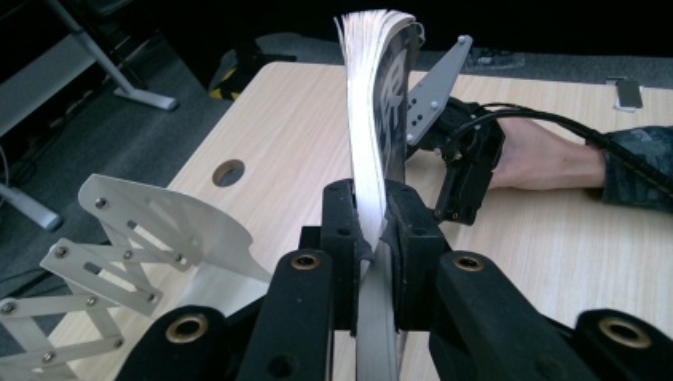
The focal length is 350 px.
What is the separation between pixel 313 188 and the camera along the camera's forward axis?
1.426ft

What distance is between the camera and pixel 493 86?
46.2 centimetres

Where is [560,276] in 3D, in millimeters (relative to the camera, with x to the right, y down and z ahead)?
(203, 78, 310)

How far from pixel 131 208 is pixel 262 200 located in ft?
0.536

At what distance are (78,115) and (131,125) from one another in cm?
47.9

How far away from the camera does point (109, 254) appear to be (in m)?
0.304

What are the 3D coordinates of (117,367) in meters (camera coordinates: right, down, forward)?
(-0.227, 0.183, 0.353)

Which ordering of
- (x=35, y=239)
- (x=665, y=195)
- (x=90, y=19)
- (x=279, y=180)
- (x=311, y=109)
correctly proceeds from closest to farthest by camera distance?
(x=665, y=195)
(x=279, y=180)
(x=311, y=109)
(x=35, y=239)
(x=90, y=19)

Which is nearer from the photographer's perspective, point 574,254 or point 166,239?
point 574,254

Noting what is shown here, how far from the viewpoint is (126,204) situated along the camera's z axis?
0.995ft

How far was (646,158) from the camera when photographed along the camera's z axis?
0.300 metres

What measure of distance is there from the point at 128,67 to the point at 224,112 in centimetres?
74.8

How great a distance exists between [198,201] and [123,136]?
182.1cm

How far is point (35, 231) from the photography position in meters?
1.500

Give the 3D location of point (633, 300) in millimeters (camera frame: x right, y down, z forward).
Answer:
(248, 92, 286)

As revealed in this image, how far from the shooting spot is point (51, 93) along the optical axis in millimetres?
1664

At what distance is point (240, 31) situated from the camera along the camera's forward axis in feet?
5.028

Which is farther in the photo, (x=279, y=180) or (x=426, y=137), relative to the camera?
(x=279, y=180)

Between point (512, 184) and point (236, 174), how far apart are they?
0.350 metres

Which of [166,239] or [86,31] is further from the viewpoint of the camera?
[86,31]

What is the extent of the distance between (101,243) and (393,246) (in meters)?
1.592

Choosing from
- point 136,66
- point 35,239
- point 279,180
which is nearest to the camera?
point 279,180

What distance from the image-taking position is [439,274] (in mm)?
71
